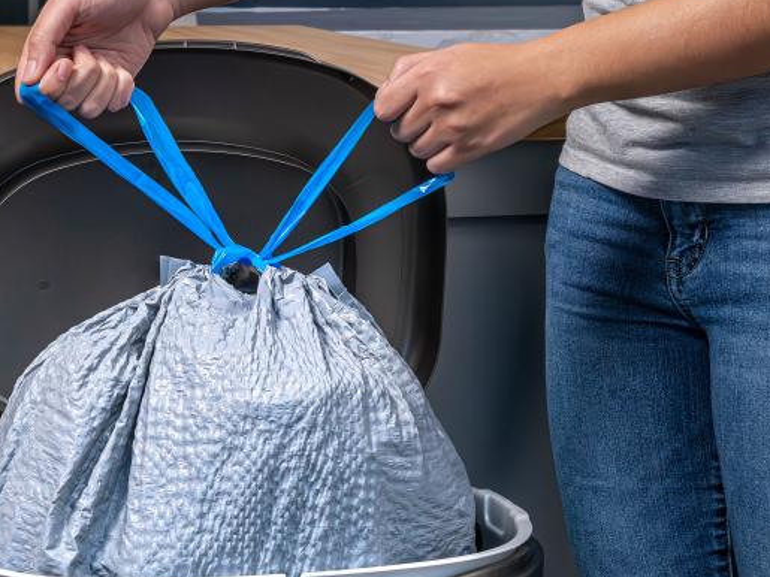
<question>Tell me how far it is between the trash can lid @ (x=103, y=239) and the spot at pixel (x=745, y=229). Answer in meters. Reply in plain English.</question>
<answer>Taking depth into account, the trash can lid @ (x=103, y=239) and the spot at pixel (x=745, y=229) are 0.45 m apart.</answer>
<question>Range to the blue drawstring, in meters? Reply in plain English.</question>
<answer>The camera sees the blue drawstring at a depth of 1.55 m.</answer>
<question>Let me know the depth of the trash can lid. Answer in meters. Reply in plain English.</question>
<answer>From where the picture was taken, the trash can lid is about 1.71 m away.</answer>
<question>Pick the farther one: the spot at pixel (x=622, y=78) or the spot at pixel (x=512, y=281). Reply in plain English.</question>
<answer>From the camera's viewpoint, the farther of the spot at pixel (x=622, y=78) and the spot at pixel (x=512, y=281) is the spot at pixel (x=512, y=281).</answer>
